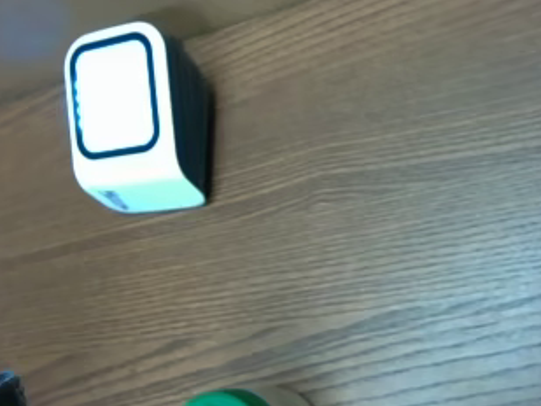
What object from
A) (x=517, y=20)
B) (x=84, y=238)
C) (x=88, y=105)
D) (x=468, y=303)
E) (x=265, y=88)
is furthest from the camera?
(x=84, y=238)

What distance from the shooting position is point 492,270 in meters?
0.342

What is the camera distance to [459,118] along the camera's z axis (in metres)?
0.377

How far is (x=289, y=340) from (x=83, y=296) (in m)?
0.186

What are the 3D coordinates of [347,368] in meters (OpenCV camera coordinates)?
(0.050, 0.106, 0.364)

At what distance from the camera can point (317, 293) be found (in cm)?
38.6

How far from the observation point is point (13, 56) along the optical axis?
1.698 feet

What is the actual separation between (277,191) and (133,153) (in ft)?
0.346

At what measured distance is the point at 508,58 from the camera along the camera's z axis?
37.3 cm

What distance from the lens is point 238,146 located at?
446 mm

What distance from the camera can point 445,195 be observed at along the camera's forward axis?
0.367 metres

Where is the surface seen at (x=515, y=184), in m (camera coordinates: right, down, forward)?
(0.155, -0.012, 0.350)

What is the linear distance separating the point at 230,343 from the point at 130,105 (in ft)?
0.594

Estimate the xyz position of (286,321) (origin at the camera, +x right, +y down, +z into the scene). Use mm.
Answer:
(11, 81, 391)

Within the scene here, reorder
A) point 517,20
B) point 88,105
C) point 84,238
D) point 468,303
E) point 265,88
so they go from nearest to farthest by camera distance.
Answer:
point 468,303 < point 517,20 < point 88,105 < point 265,88 < point 84,238

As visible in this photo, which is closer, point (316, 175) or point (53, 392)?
point (316, 175)

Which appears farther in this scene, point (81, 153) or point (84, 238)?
point (84, 238)

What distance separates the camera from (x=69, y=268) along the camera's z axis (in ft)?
1.592

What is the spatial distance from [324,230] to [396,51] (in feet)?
0.463

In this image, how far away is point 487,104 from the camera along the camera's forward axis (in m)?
0.371

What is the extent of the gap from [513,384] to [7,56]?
48.4 cm

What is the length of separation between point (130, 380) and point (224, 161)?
179 millimetres

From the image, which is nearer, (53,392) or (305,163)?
(305,163)
